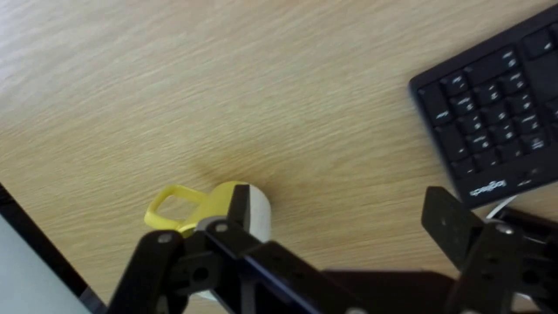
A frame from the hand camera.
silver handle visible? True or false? false
